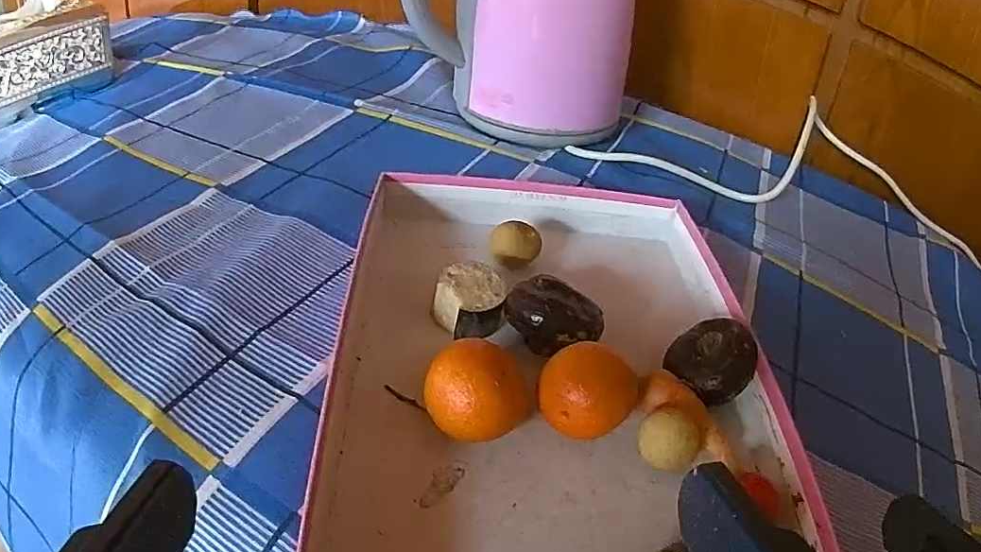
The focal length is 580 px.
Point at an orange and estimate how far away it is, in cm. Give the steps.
Pixel: (474, 387)
Edge pixels: (446, 347), (501, 435)
Apparent span = √((501 − 446)² + (435 − 347)²) = 104 px
Actual span ≈ 3.9 cm
Distance from the camera = focal length × actual span ÷ apparent span = 580 × 3.9 ÷ 104 = 21.8 cm
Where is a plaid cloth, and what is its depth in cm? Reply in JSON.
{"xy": [122, 276], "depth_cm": 29.7}
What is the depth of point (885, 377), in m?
0.278
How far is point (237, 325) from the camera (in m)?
0.271
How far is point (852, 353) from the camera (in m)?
0.291
